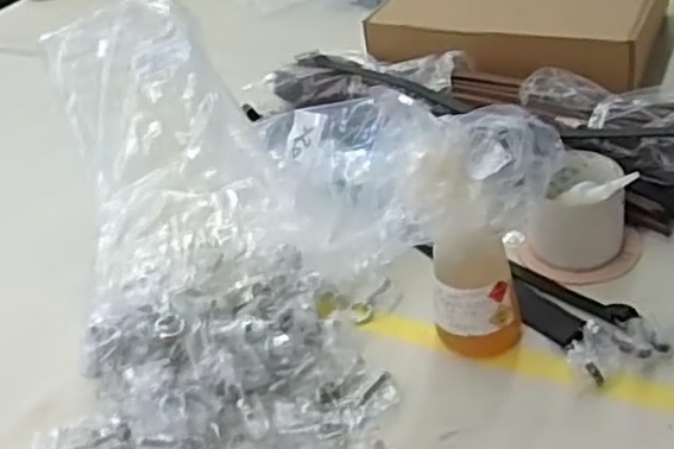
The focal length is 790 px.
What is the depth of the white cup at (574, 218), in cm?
68.2
